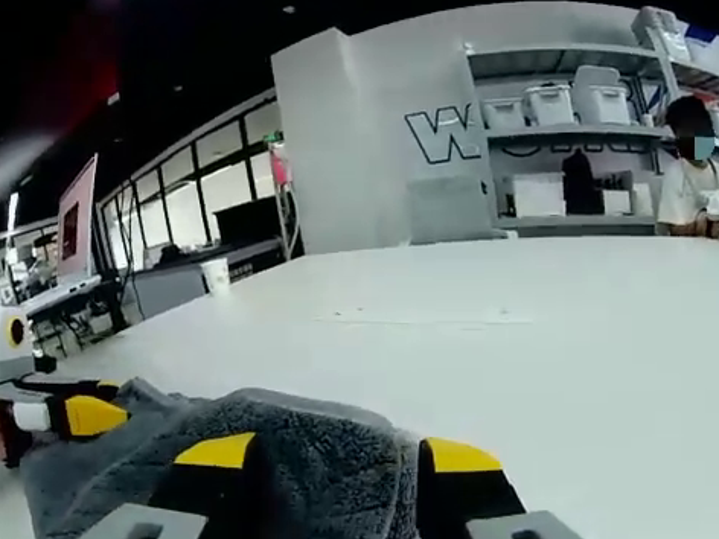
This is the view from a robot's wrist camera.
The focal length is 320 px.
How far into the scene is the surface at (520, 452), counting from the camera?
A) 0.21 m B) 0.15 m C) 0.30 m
B
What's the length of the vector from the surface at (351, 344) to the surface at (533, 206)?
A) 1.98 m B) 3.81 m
A
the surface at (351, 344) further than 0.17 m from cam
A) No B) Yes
B
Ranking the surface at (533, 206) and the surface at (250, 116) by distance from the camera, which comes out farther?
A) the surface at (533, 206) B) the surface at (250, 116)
B
